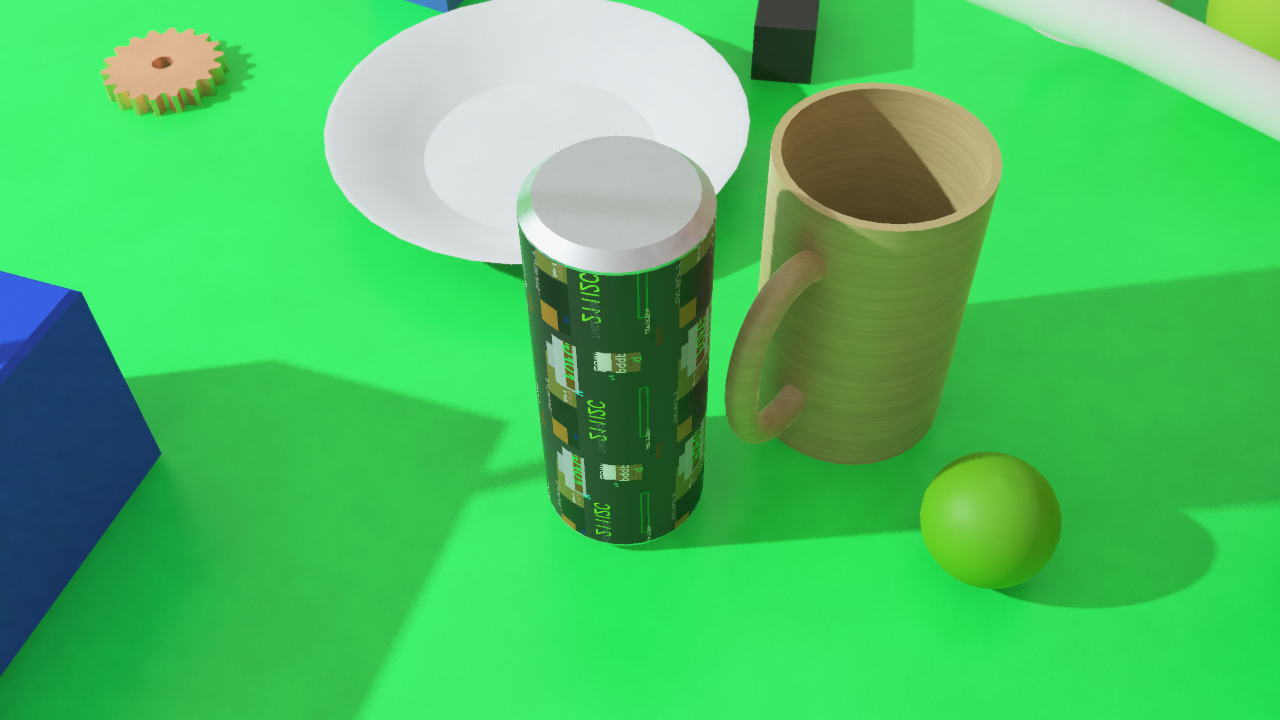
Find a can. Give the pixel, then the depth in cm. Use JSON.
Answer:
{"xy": [620, 331], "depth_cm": 33.2}

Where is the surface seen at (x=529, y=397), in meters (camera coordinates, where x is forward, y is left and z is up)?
(0.457, 0.040, -0.014)

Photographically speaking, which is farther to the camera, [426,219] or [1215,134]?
[1215,134]

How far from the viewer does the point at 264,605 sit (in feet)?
1.319

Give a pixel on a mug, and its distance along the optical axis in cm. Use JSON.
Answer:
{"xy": [862, 276], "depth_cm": 36.8}

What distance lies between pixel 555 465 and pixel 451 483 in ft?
0.178

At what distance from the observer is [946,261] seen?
367 mm

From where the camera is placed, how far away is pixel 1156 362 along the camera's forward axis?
18.32 inches

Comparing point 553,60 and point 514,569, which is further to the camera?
point 553,60

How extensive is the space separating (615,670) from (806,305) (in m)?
0.127

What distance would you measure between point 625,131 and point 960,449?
0.208m

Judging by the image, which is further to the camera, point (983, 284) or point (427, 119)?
point (427, 119)

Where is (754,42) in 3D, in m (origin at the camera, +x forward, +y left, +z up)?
(0.564, -0.051, 0.142)

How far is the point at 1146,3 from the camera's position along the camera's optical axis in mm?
141

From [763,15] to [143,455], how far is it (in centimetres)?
32.0

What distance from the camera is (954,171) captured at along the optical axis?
1.316 feet

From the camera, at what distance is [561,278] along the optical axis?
32.3cm

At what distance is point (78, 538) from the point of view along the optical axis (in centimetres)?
40.5

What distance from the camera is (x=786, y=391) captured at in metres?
0.418
